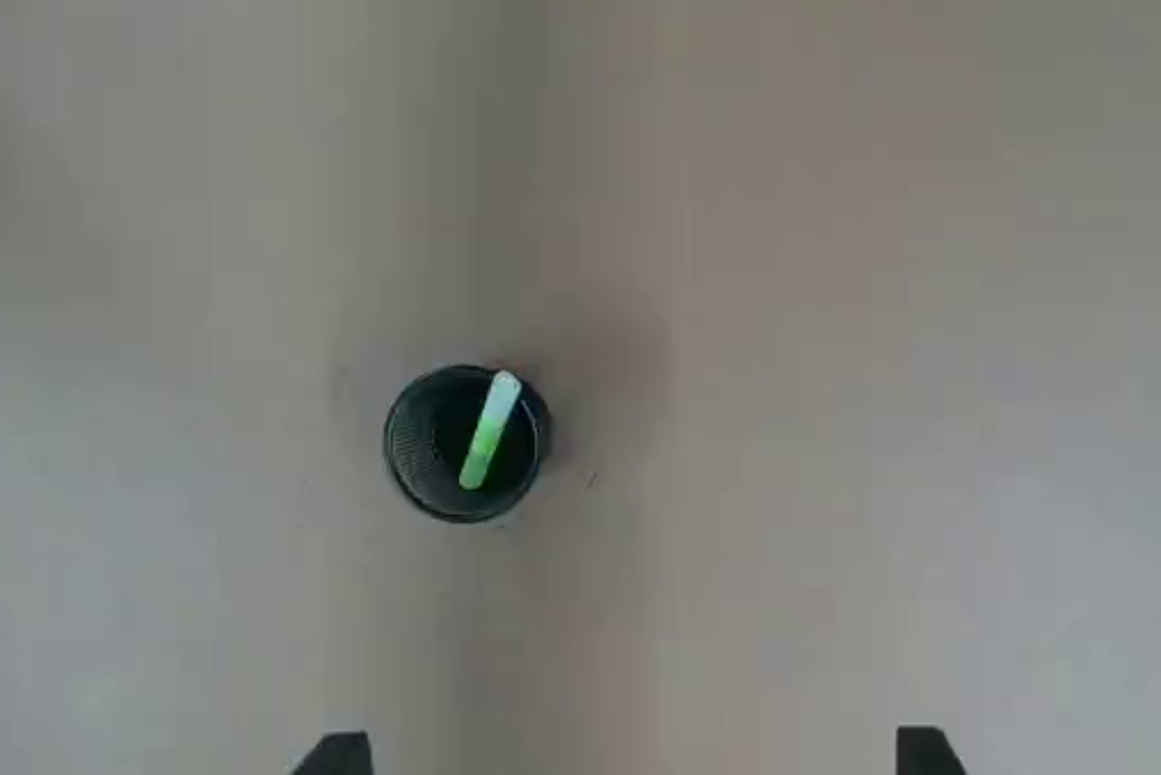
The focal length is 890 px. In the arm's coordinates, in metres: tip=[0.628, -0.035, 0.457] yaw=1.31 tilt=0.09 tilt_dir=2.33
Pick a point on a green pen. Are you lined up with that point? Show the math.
Green pen: pixel (501, 396)
Spot straight below the gripper: (650, 477)
Offset right in the image ≈ -0.083 m
Offset up in the image ≈ 0.058 m
Image right, in the arm's axes = (cos(yaw), sin(yaw)) = (cos(1.31), sin(1.31)) = (0.258, 0.966)
Image up, in the arm's axes = (-sin(yaw), cos(yaw)) = (-0.966, 0.258)
Move = offset right · image right + offset up · image up = -0.083 · (0.258, 0.966) + 0.058 · (-0.966, 0.258) = (-0.077, -0.065) m
Goal = tip + move = (0.628, -0.035) + (-0.077, -0.065) = (0.551, -0.100) m
Length of the move = √((-0.077)² + (-0.065)²) = 0.101 m
Lined up (within 0.02 m)? 0.101 ≥ 0.02, so no
